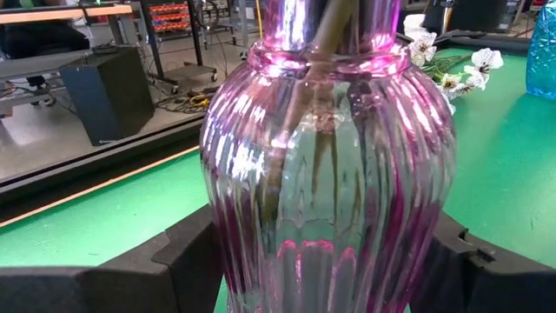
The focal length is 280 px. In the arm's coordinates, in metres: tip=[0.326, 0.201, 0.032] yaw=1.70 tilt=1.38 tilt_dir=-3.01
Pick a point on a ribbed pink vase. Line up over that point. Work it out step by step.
Ribbed pink vase: at (328, 140)
Where the gripper would land: (303, 280)
Gap right in the picture ≈ 0.002 m
Gap up in the picture ≈ -0.032 m (measured parallel to the ground, though from here the point appears above the landing spot)
Picture right, in the arm's axes = (cos(yaw), sin(yaw)) = (cos(1.70), sin(1.70)) = (-0.129, 0.992)
Picture up, in the arm's axes = (-sin(yaw), cos(yaw)) = (-0.992, -0.129)
Move = gap right × picture right + gap up × picture up = 0.002 × (-0.129, 0.992) + (-0.032) × (-0.992, -0.129) = (0.031, 0.006) m
New position = tip + move = (0.326, 0.201) + (0.031, 0.006) = (0.357, 0.207) m
Length of the move = √(0.031² + 0.006²) = 0.032 m
Lined up already (within 0.02 m)? 0.032 ≥ 0.02, so no
